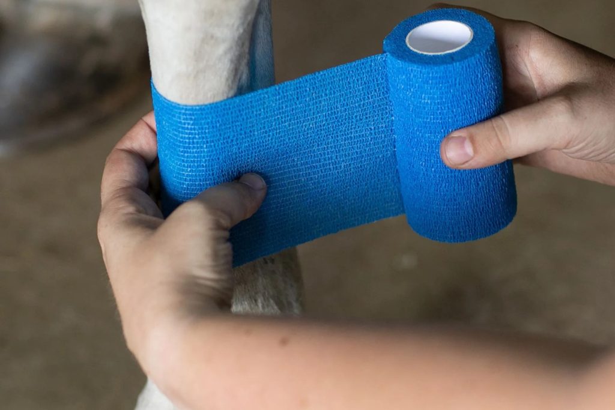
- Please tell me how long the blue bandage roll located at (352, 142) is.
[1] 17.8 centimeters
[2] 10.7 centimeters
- 1
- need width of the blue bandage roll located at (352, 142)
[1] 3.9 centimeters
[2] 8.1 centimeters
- 2
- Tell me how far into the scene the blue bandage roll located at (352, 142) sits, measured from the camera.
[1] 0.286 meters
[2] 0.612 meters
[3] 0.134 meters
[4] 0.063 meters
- 2
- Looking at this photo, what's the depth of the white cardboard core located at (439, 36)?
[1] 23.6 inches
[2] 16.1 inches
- 1
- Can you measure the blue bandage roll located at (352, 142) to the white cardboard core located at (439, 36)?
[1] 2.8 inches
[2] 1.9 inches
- 1
